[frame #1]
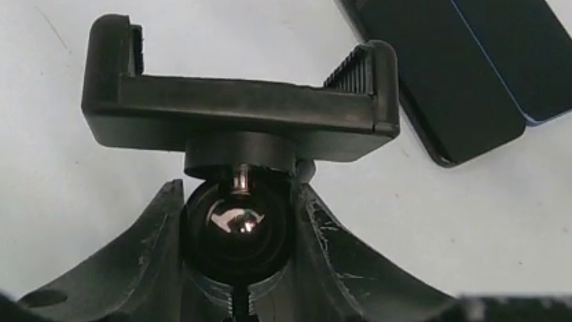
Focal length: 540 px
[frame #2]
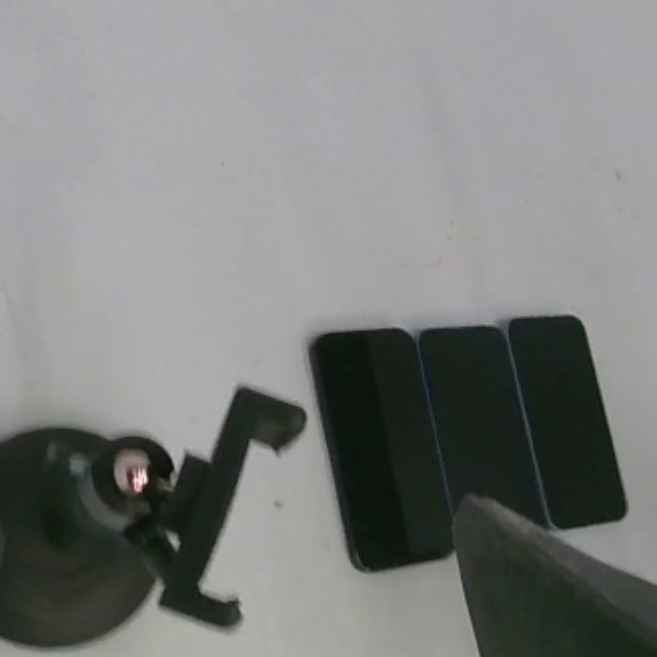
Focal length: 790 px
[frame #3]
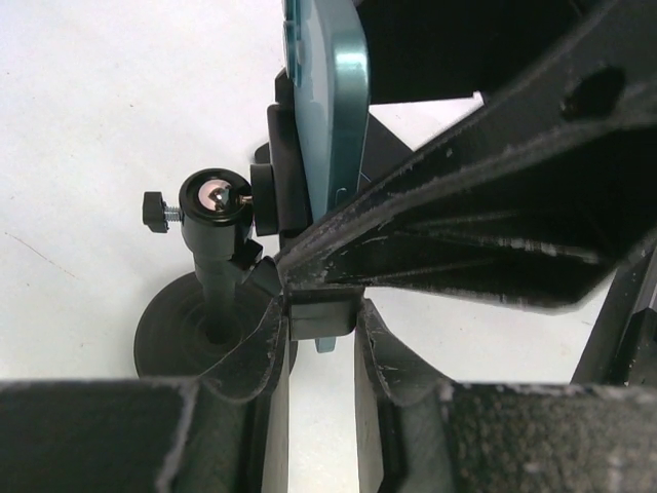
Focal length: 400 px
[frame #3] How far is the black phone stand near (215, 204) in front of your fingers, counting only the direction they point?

50 millimetres

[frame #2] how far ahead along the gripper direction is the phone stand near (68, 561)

108 millimetres

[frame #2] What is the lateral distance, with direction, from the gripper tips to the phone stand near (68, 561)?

81 millimetres left

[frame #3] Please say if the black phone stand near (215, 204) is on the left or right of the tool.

Left

